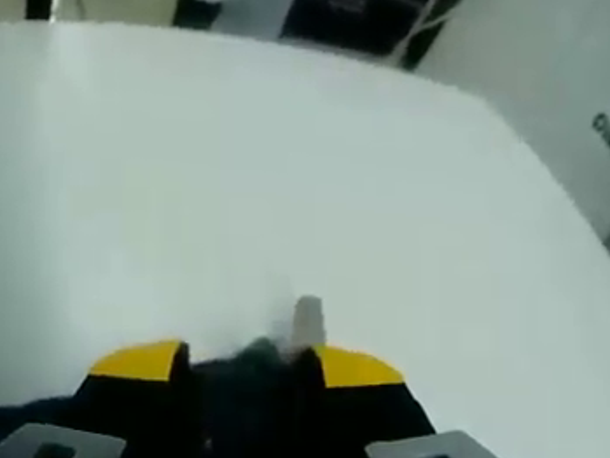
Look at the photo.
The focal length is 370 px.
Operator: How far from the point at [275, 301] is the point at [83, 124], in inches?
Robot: roughly 5.2 inches
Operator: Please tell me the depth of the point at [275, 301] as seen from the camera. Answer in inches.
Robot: roughly 6.2 inches
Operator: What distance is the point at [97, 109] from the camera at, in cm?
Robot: roughly 17.1 centimeters
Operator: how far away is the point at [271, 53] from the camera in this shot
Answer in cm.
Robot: roughly 31.8 centimeters
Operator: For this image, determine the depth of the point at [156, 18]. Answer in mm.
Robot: roughly 1822 millimeters
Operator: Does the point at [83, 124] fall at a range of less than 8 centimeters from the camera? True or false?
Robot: false
